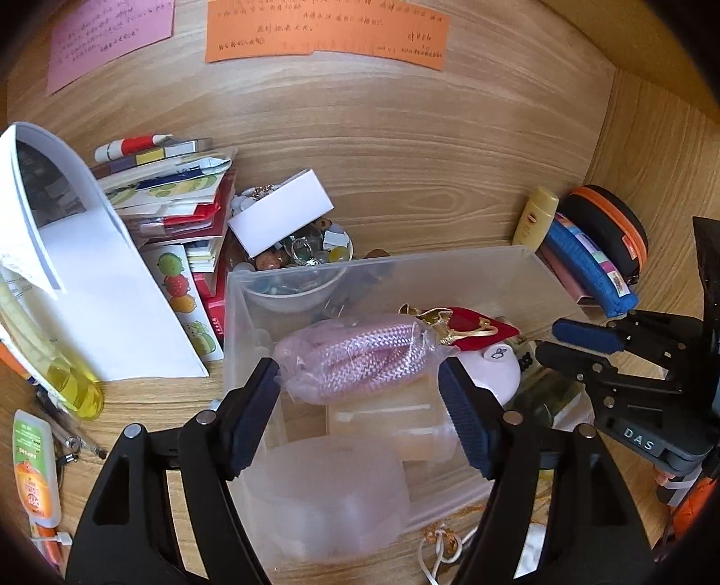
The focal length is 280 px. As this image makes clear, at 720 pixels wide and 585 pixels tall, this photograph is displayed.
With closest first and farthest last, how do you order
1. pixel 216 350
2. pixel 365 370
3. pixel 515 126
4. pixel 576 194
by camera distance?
1. pixel 365 370
2. pixel 216 350
3. pixel 515 126
4. pixel 576 194

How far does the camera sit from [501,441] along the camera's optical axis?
6.6 centimetres

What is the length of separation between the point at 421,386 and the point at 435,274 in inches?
4.36

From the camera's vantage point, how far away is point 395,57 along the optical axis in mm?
173

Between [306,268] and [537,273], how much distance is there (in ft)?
0.66

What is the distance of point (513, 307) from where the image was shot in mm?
259

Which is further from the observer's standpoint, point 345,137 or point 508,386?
point 345,137

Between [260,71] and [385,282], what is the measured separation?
0.660 ft

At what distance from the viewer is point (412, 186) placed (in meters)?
0.28

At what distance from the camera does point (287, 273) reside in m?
0.17

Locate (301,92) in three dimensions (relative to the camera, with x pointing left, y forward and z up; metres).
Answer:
(0.049, 0.182, 0.167)

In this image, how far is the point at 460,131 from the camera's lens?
243 mm

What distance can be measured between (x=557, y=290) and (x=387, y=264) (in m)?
0.15

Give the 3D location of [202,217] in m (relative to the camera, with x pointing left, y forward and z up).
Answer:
(0.083, 0.125, 0.040)

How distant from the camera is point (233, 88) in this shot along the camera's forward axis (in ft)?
0.53

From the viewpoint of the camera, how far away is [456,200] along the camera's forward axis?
1.005 ft
